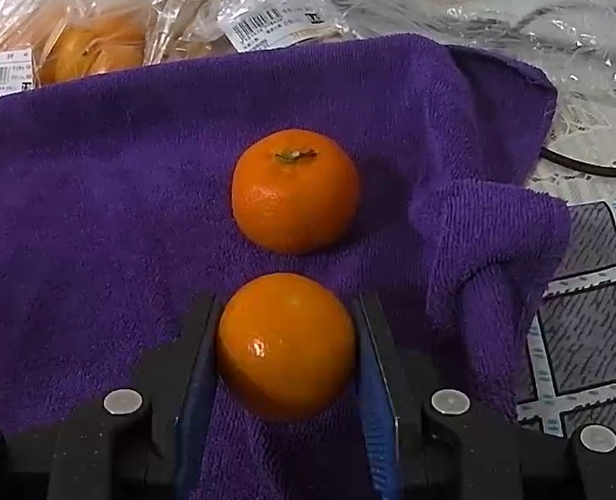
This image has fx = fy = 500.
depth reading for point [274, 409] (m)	0.099
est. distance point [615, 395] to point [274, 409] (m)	0.099
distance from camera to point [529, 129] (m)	0.187
